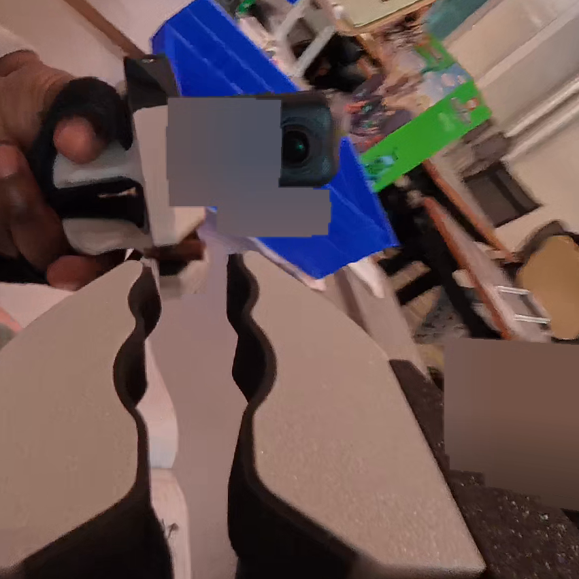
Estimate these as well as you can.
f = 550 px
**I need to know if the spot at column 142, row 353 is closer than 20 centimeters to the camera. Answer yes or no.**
yes

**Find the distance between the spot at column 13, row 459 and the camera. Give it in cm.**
around 6.9 centimeters

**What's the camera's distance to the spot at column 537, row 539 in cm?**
around 7.1 centimeters

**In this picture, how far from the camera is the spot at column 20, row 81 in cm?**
around 21.1 centimeters

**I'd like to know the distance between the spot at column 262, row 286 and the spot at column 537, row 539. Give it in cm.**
around 6.3 centimeters

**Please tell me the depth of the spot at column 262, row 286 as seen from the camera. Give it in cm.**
around 11.4 centimeters

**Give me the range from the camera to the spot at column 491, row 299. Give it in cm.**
around 204.6 centimeters

